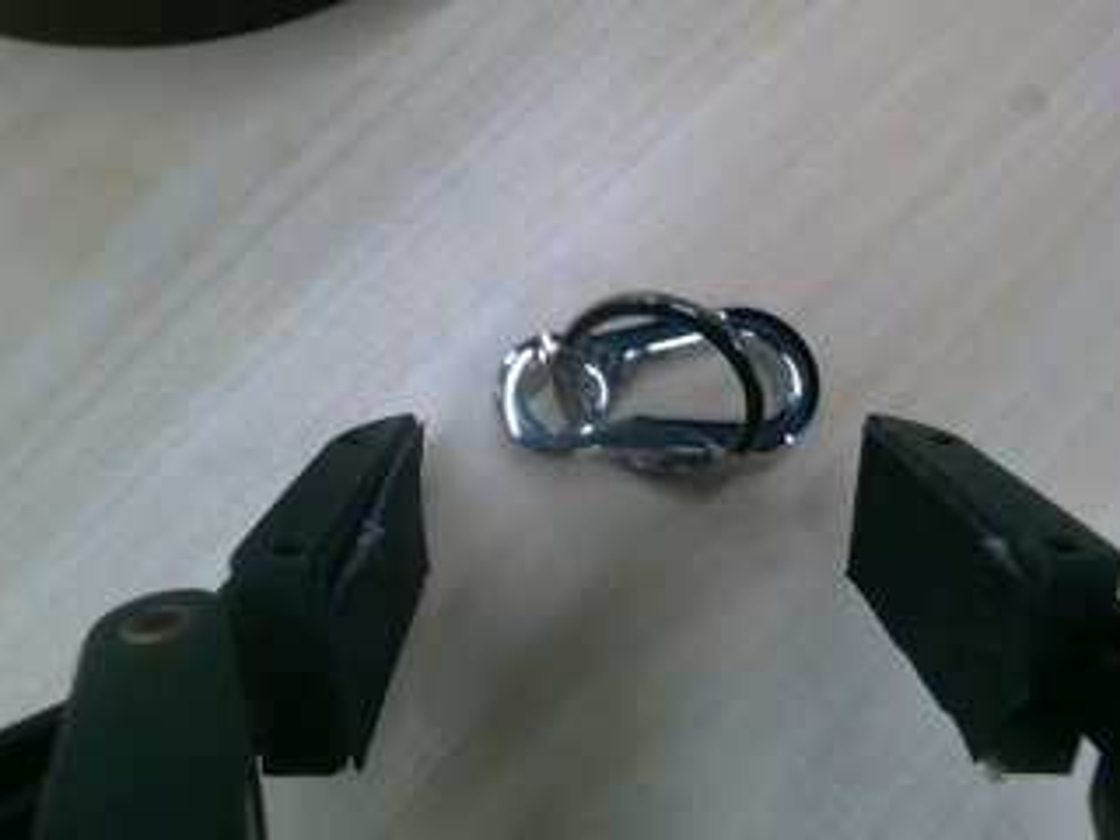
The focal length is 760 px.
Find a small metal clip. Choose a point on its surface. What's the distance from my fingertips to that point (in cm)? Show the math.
Where the fingertips would meet: pixel (632, 470), depth ≈ 11.4 cm
Small metal clip: pixel (589, 358), depth ≈ 10.9 cm
Forward = object depth − fingertip depth = 10.9 − 11.4 = -0.5 cm
Right of the fingertips ≈ -0.6 cm
Down from the fingertips ≈ -1.6 cm
Total distance = √(forward² + right² + down²) = √((-0.5)² + (-0.6)² + (-1.6)²) = 1.8 cm
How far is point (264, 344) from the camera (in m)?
0.113
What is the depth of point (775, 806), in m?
0.113
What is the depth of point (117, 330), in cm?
11.1
